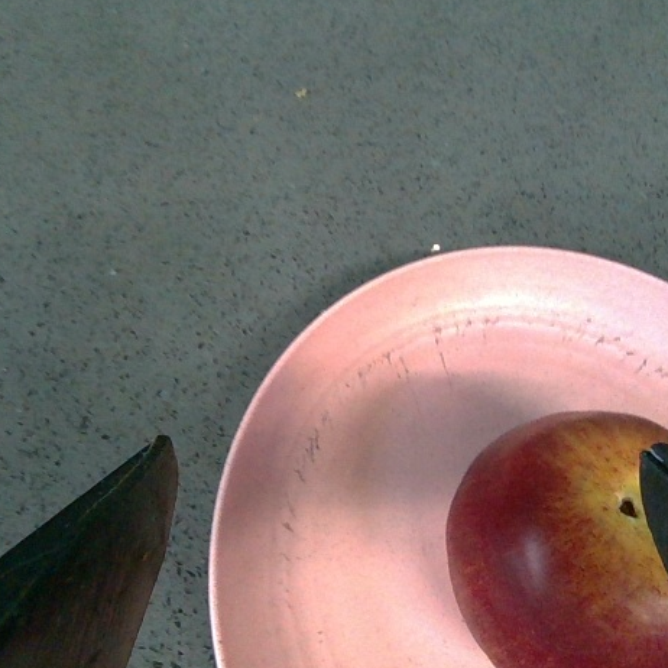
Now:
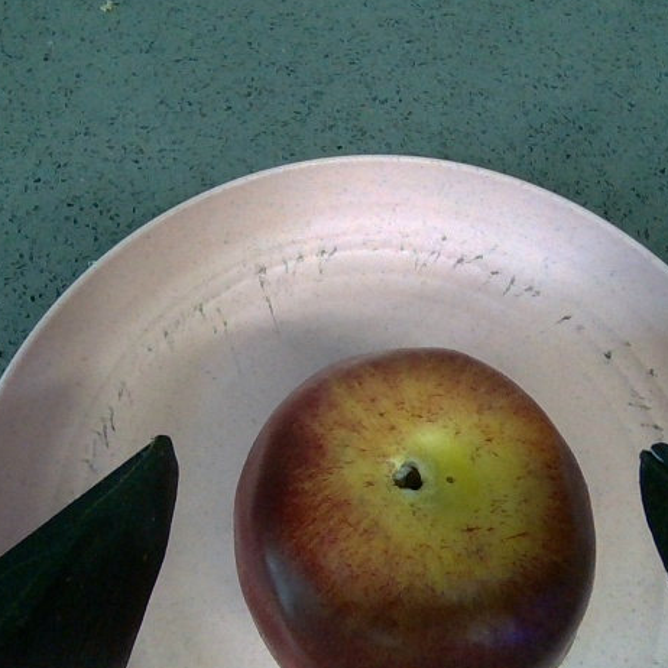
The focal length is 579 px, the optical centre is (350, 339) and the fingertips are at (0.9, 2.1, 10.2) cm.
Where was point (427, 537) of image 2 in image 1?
[650, 552]
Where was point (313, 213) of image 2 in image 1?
[484, 288]
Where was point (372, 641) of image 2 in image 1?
[611, 623]
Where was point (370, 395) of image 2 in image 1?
[596, 444]
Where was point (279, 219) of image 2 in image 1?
[458, 290]
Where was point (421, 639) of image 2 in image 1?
[649, 626]
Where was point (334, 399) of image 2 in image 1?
[569, 444]
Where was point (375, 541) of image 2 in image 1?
[613, 550]
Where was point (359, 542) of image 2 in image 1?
[602, 550]
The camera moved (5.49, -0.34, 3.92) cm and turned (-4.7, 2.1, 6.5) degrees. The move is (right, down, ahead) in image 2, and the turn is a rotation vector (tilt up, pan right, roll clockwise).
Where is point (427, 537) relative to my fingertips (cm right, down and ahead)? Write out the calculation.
Match in image 1: (650, 552)
Lens distortion: small
With the camera's turn undone = (650, 552) rotated by (4.7, -2.1, -6.5) degrees = (635, 464)
Shift in x = 635 - 427 = 208 px
Pixels from centre = 635 - 350 = 285 px
Depth = (focal length * move right - pixels from centre * move ahead) / shift = (579 * 5.49 - 285 * 3.92) / 208 = (3178.71 - 1117.2) / 208 = 2061.51 / 208 = 9.9 cm
Right of the camera = (x - centre x) * depth / focal length = (427 - 350) * 9.9 / 579 = 1.3 cm
Down from the camera = (y - centre y) * depth / focal length = (537 - 339) * 9.9 / 579 = 3.4 cm
From the fingertips = (right, down, depth) - fingertips = (1.3, 3.4, 9.9) - (0.9, 2.1, 10.2) = (0.4, 1.3, -0.3) cm
If I closed now, would that point be between the fingertips? yes
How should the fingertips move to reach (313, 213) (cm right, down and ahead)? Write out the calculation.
Match in image 1: (484, 288)
Lens distortion: small
With the camera's turn undone = (484, 288) rotated by (4.7, -2.1, -6.5) degrees = (454, 227)
Shift in x = 454 - 313 = 141 px
Pixels from centre = 454 - 350 = 104 px
Depth = (focal length * move right - pixels from centre * move ahead) / shift = (579 * 5.49 - 104 * 3.92) / 141 = (3178.71 - 407.68) / 141 = 2771.03 / 141 = 19.7 cm
Right of the camera = (x - centre x) * depth / focal length = (313 - 350) * 19.7 / 579 = -1.3 cm
Down from the camera = (y - centre y) * depth / focal length = (213 - 339) * 19.7 / 579 = -4.3 cm
From the fingertips = (right, down, depth) - fingertips = (-1.3, -4.3, 19.7) - (0.9, 2.1, 10.2) = (-2.2, -6.4, 9.5) cm
If I closed now, would that point be between the fingertips? no
